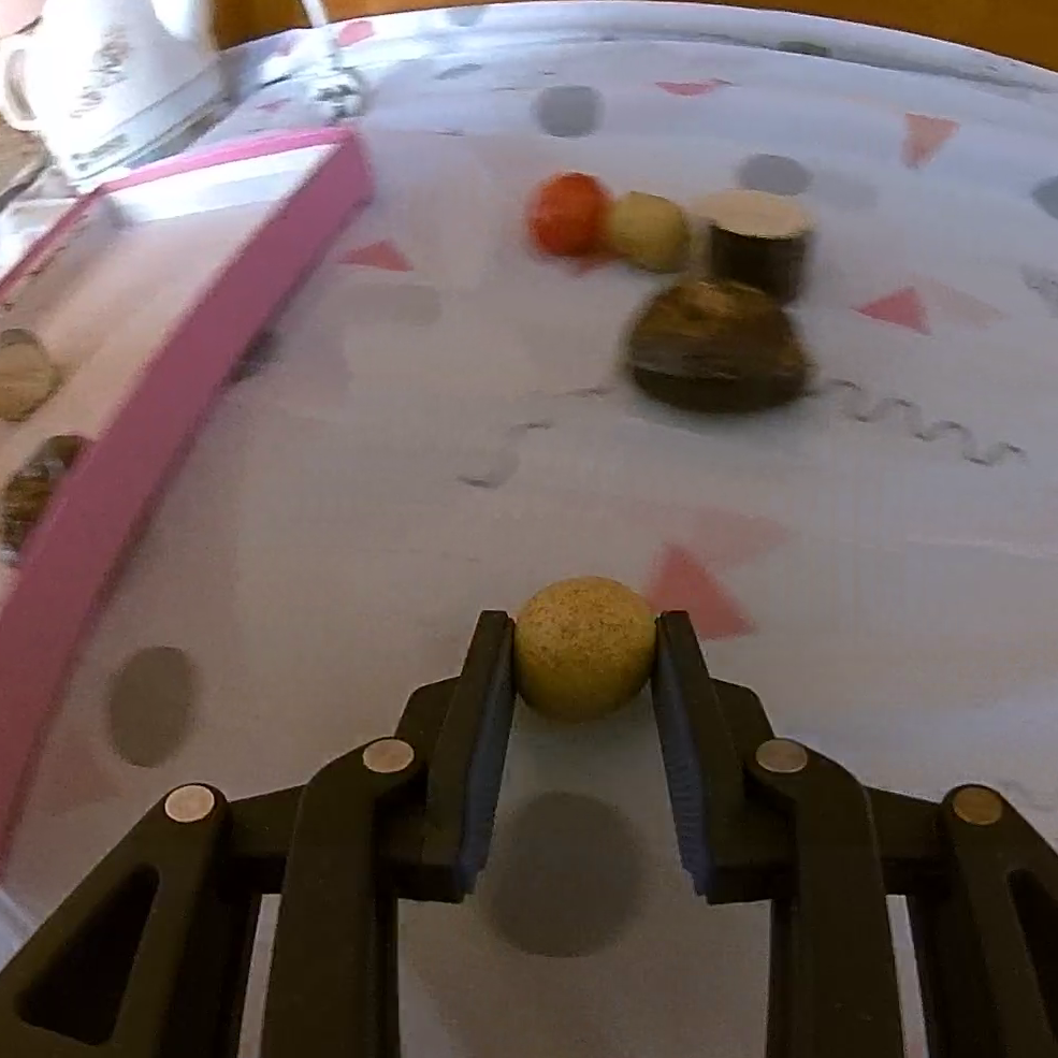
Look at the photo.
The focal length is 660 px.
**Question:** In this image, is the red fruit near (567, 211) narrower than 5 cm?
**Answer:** yes

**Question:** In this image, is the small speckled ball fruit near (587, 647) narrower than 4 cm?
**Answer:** yes

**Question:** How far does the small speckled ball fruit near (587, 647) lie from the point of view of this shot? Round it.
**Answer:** 10 cm

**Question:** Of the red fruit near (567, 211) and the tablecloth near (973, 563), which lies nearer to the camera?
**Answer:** the tablecloth

